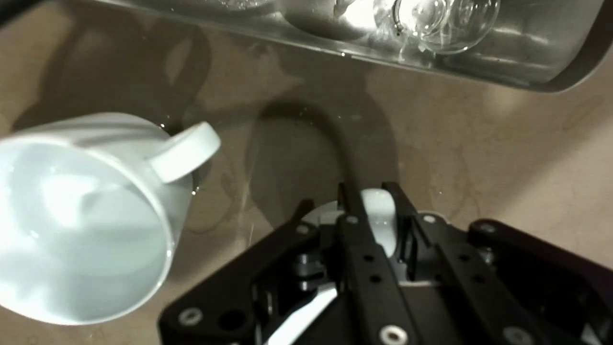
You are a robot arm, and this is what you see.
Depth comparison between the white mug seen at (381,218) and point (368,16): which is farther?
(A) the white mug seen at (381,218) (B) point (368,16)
(B) point (368,16)
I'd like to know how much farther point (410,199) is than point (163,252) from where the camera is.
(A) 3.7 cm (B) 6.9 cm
(B) 6.9 cm
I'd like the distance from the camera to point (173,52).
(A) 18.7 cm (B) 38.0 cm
(A) 18.7 cm
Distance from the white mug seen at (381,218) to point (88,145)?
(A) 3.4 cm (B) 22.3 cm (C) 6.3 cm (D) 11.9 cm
(D) 11.9 cm
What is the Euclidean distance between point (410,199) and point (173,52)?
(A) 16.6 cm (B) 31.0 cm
(A) 16.6 cm
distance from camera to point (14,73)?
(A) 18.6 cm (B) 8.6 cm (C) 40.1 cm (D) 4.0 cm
(A) 18.6 cm
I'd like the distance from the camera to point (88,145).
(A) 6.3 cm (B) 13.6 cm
(B) 13.6 cm
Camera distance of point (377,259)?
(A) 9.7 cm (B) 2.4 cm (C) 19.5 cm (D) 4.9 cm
(A) 9.7 cm
